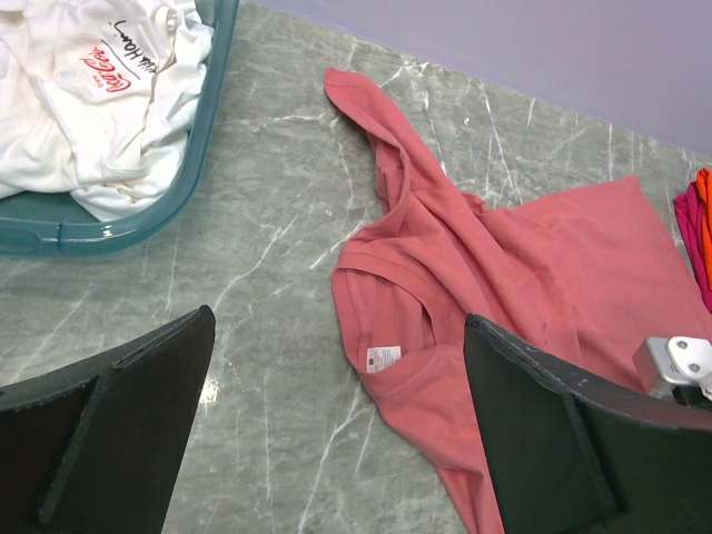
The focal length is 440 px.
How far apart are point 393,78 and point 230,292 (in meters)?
0.36

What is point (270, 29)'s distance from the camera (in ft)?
1.71

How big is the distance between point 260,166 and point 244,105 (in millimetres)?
78

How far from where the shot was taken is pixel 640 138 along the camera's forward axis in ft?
2.30

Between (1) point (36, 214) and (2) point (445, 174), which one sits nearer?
(1) point (36, 214)

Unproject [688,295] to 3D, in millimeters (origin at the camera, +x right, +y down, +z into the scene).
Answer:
(457, 35, 590)

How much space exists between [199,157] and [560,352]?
40.0 cm

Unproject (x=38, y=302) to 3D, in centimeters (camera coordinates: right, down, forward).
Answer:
(-24.2, 2.5, 33.0)

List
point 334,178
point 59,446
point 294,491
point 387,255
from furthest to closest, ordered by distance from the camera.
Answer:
point 334,178 → point 387,255 → point 294,491 → point 59,446

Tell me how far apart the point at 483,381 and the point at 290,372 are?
10.61 inches

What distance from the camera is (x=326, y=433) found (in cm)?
36.4

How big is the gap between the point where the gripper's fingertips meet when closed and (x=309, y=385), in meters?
0.24

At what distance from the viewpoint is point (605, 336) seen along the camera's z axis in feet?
1.66

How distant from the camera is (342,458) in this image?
1.182ft

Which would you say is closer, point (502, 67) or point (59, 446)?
point (59, 446)

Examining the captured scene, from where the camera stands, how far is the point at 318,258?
0.42 metres

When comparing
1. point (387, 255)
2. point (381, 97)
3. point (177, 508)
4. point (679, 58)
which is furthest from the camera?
point (679, 58)

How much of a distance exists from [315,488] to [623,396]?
31.5 centimetres

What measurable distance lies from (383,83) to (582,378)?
0.53 m

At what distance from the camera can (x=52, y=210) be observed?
354 mm

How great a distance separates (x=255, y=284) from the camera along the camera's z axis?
39.3cm

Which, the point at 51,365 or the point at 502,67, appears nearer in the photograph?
the point at 51,365

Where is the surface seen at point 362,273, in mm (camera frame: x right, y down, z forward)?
(7, 3, 424)

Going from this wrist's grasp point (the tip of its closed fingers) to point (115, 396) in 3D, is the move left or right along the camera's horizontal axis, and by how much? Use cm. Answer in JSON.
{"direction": "left", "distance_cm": 4.4}

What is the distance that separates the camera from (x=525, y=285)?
47.3 cm

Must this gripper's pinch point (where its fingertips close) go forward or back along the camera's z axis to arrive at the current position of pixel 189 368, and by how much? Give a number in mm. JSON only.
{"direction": "back", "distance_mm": 21}

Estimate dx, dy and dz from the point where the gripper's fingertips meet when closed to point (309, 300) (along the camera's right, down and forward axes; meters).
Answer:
(-0.035, 0.011, 0.255)
